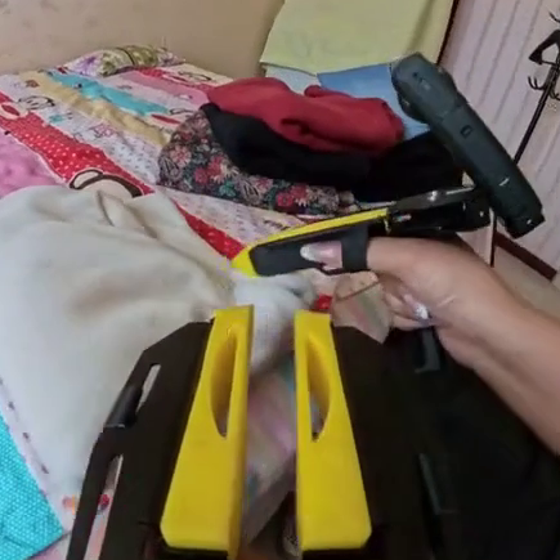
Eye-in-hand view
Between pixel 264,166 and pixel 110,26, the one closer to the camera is pixel 264,166.
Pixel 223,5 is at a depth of 172.7 cm.
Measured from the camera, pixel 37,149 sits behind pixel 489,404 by 28.4 cm.
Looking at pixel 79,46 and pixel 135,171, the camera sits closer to pixel 135,171.
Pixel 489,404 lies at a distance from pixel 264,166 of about 46.8 cm.
